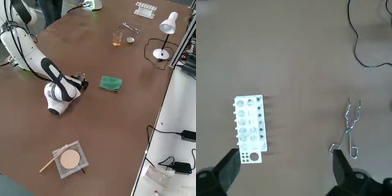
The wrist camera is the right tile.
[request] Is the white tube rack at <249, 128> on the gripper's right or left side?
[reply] Confirmed: left.
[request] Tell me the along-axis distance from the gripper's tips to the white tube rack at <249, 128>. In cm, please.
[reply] I'd say 35.0 centimetres.
